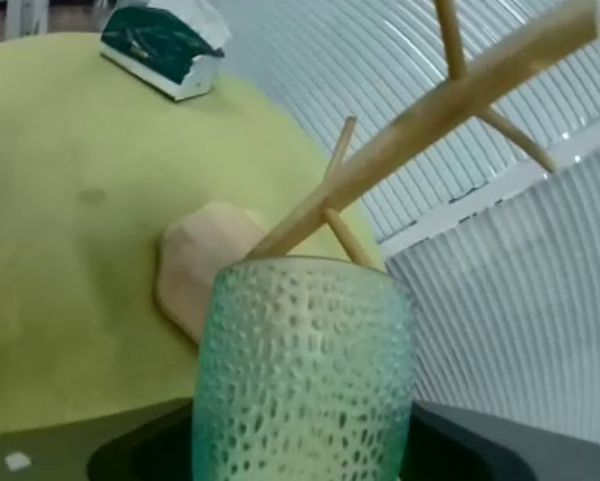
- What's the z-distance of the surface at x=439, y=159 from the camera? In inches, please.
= 15
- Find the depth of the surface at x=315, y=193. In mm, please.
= 138
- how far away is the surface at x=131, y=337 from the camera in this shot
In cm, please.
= 12
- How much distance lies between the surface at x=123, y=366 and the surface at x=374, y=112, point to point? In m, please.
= 0.53
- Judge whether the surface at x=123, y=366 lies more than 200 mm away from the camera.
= No
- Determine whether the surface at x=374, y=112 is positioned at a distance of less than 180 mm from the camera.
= No
